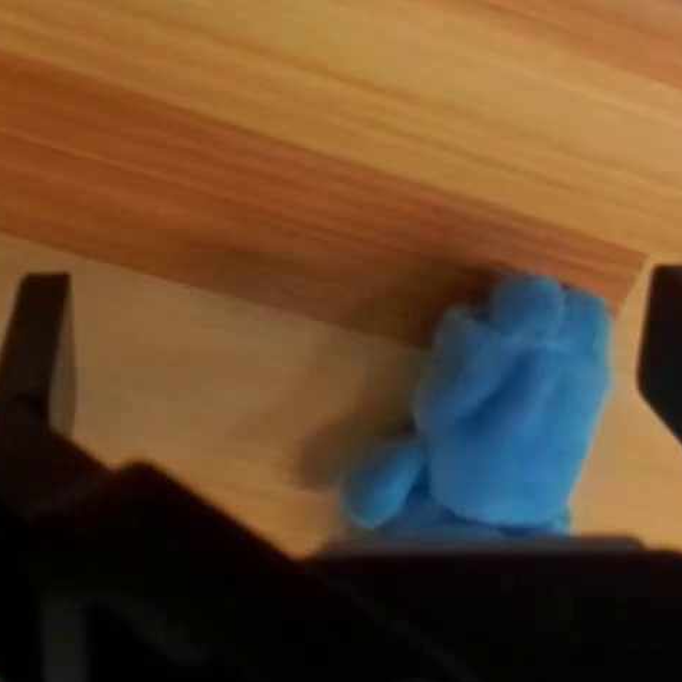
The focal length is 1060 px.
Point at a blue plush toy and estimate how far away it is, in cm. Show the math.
Location: (474, 479)
Edges: (416, 392), (590, 441)
Apparent size = sqrt((590 - 416)^2 + (441 - 392)^2) = 181 px
Physical size ≈ 3.0 cm
Depth = focal length * physical size / apparent size = 1060 * 3.0 / 181 = 17.6 cm
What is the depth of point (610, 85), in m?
0.191
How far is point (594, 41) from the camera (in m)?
0.188
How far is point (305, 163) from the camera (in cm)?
19.0
